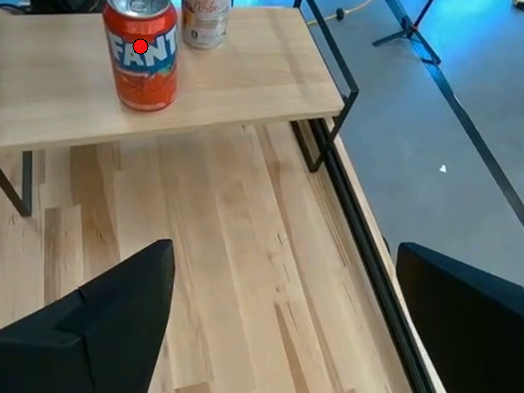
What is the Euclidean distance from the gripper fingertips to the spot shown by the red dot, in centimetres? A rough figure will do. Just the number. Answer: 30
